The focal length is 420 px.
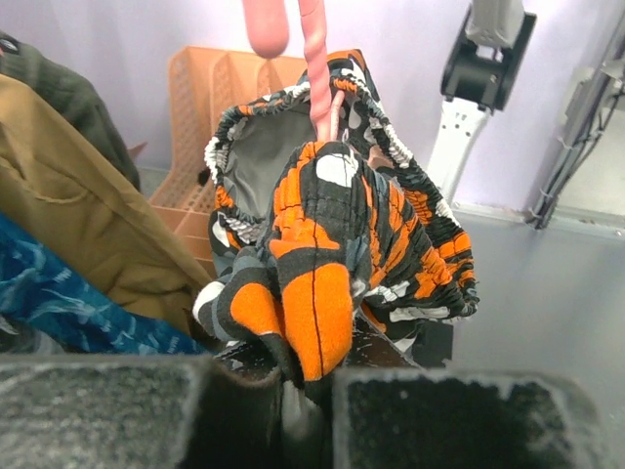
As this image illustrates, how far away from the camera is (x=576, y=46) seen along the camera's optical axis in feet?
2.22

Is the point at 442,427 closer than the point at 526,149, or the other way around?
the point at 442,427

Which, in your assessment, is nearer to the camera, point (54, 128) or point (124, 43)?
point (54, 128)

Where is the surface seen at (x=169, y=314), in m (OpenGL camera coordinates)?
(-0.204, -0.115, -0.623)

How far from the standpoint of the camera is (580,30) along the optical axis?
0.66 meters

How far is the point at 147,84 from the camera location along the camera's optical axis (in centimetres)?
90.9

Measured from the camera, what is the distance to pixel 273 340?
86 mm

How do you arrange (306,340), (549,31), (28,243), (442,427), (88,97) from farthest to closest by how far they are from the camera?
(549,31)
(88,97)
(28,243)
(306,340)
(442,427)

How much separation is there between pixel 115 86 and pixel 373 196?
0.98 metres

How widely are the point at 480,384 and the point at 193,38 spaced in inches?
35.62

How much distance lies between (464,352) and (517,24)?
17.81 inches

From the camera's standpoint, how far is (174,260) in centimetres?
56.4

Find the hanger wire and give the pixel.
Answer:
(316, 59)

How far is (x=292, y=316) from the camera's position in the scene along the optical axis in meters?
0.08

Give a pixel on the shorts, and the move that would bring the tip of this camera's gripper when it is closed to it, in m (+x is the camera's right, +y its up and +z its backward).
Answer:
(318,313), offset (-0.005, 0.004, 0.072)

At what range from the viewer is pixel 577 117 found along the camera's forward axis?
69.6 centimetres

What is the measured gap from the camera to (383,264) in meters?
0.12

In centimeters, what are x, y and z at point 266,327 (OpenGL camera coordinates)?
(-0.9, -1.8, -8.2)

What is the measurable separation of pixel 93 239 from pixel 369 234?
18.78 inches
